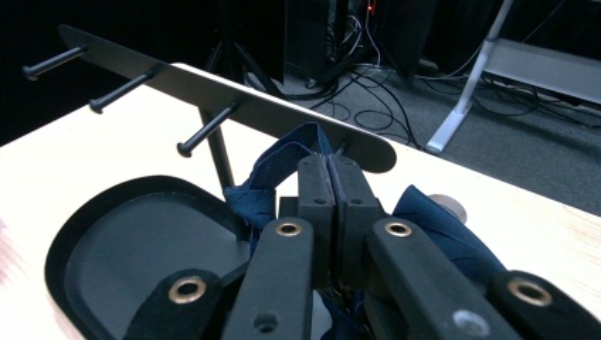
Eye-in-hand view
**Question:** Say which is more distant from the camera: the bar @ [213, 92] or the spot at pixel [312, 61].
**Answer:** the spot at pixel [312, 61]

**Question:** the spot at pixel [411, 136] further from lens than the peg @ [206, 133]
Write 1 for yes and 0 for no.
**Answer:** 1

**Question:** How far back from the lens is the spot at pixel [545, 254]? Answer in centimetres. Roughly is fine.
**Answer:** 30 centimetres

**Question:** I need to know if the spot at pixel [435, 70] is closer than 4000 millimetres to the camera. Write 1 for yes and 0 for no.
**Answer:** 1

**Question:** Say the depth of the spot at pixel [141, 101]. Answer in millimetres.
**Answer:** 506 millimetres

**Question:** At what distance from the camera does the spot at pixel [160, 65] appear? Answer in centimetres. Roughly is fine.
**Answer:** 18 centimetres

